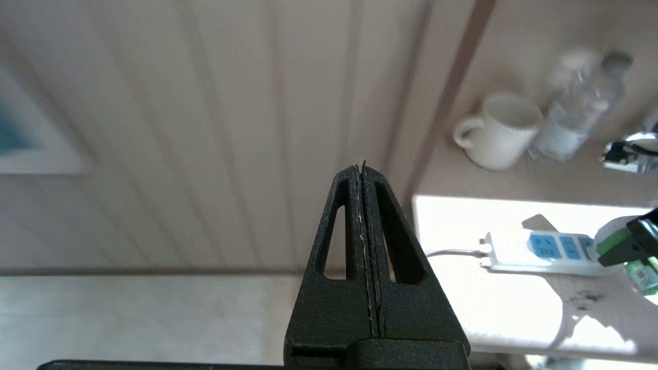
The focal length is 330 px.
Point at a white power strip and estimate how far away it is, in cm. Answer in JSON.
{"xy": [551, 252], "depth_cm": 45.0}
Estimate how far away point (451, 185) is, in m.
0.545
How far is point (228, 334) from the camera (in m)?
1.066
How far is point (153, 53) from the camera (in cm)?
51.2
